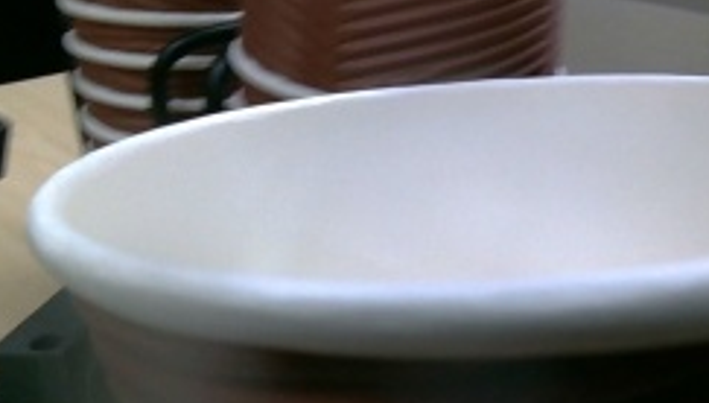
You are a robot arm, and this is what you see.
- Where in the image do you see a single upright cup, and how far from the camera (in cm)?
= (x=523, y=223), 11.8 centimetres
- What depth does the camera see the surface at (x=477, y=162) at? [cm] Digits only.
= 11.9
